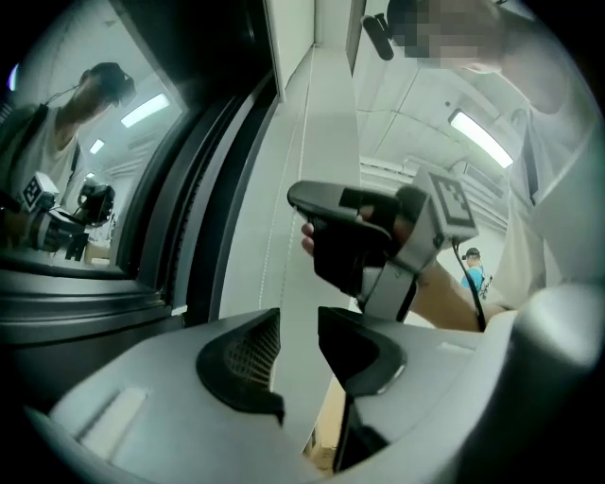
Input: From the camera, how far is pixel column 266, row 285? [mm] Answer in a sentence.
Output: Looking through the camera, pixel column 266, row 285 is about 239 millimetres away.
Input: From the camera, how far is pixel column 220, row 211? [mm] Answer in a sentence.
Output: Looking through the camera, pixel column 220, row 211 is about 228 millimetres away.
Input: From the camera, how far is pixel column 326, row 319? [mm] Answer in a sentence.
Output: Looking through the camera, pixel column 326, row 319 is about 88 millimetres away.
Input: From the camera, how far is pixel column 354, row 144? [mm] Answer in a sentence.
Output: Looking through the camera, pixel column 354, row 144 is about 288 millimetres away.
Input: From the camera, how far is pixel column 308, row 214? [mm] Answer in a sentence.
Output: Looking through the camera, pixel column 308, row 214 is about 143 millimetres away.
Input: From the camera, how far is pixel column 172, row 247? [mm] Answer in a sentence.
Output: Looking through the camera, pixel column 172, row 247 is about 175 millimetres away.
